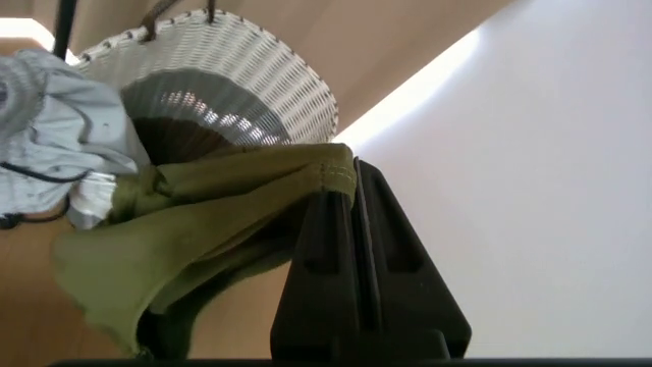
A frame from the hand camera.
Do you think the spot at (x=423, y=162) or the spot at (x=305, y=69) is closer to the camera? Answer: The spot at (x=305, y=69)
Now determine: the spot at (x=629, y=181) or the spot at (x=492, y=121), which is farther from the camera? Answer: The spot at (x=492, y=121)
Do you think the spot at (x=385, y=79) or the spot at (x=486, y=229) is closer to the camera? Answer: The spot at (x=486, y=229)
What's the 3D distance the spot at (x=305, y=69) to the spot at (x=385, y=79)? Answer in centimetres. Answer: 35.6 centimeters
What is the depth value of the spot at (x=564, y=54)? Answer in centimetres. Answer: 66.5 centimeters
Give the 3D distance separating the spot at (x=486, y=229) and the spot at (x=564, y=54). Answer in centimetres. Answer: 39.1 centimeters
